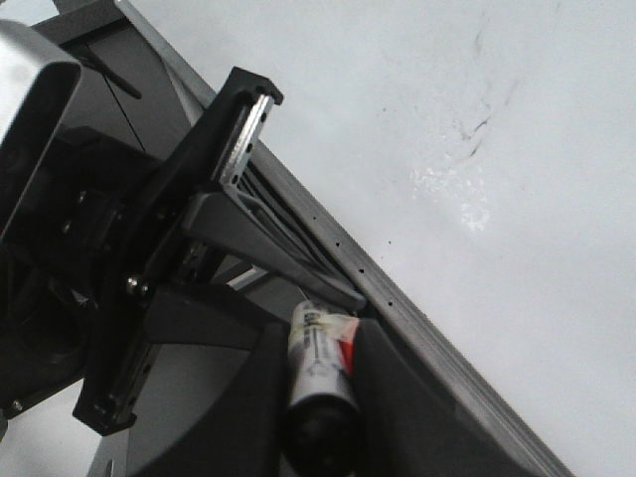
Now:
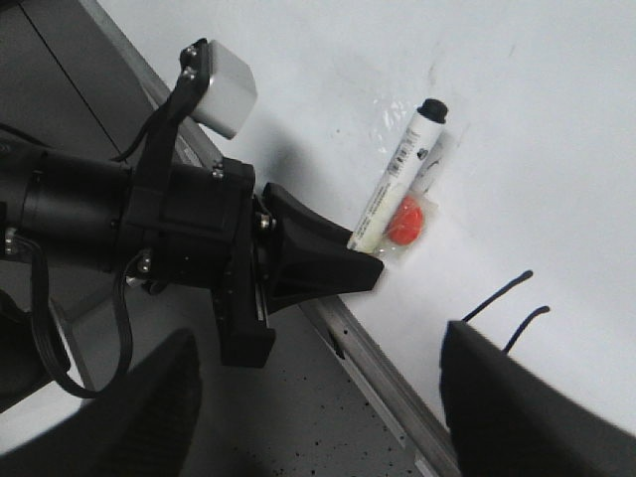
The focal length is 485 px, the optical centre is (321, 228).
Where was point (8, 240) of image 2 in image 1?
moved
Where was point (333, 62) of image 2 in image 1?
[379, 47]
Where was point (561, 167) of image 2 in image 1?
[615, 107]
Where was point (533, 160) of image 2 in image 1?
[584, 105]
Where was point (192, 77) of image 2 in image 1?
moved
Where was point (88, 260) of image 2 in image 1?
moved
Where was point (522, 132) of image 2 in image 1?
[572, 80]
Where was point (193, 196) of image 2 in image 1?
moved
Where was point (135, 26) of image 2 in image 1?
[192, 47]
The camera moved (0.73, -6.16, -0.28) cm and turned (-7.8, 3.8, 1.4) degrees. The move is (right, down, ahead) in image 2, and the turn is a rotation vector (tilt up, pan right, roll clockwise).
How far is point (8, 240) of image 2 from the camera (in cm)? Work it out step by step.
Match in image 1: it moved, so can't triangulate
Depth ≈ 21.0 cm
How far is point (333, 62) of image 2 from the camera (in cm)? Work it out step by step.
Match in image 1: (379, 47)
Lens distortion: small
With the camera's turn undone = (379, 47) rotated by (7.8, -3.8, -1.4) degrees = (344, -33)
Disparity in y = -33 − 62 = -95 px
Pixels from centre = -33 − 228 = -261 px
Depth = (focal length × move down − pixels from centre × move ahead) / disparity = (485 × (-6.16) − (-261) × (-0.28)) / (-95) = (-2987.6 − 73.08) / (-95) = -3060.68 / (-95) = 32.2 cm
